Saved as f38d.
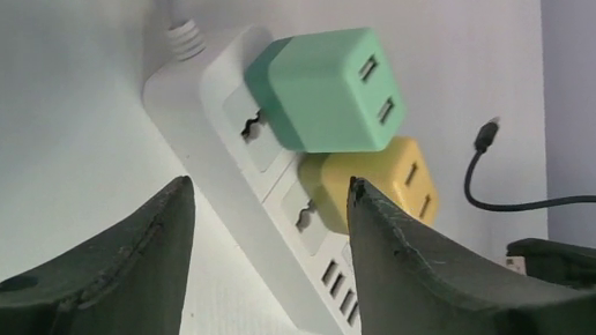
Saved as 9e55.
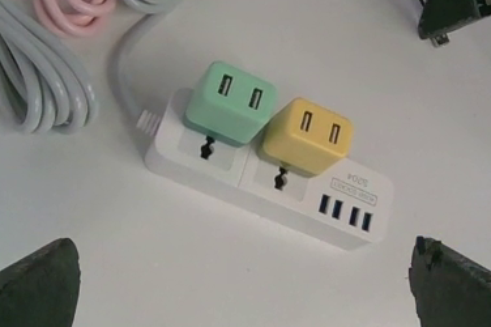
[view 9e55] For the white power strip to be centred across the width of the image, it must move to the left.
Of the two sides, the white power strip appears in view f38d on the left.
